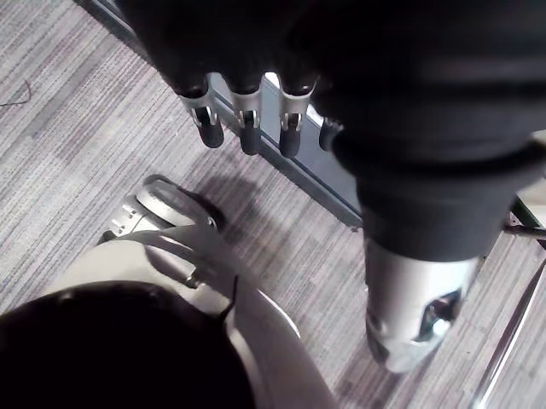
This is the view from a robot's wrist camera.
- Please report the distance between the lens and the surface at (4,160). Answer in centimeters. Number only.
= 48.5
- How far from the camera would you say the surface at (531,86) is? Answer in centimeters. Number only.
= 4.9
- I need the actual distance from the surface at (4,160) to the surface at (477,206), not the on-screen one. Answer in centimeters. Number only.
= 71.7
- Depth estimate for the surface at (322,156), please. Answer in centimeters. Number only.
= 50.2
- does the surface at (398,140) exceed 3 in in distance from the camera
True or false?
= False.
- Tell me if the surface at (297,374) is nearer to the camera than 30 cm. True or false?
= True.
